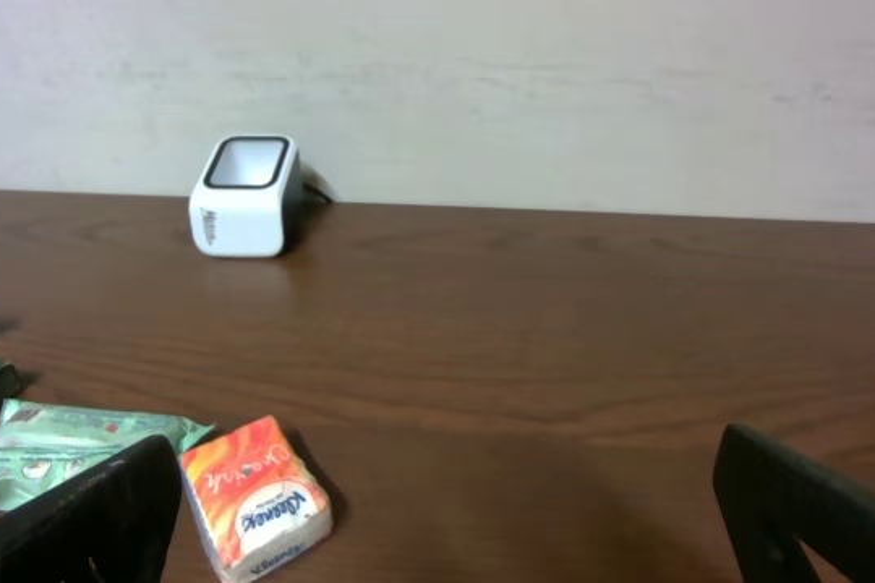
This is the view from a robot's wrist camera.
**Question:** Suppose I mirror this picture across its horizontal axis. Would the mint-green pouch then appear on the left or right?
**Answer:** left

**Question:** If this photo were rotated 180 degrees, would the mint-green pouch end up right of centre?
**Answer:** yes

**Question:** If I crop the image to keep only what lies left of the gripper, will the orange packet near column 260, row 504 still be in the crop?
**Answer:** yes

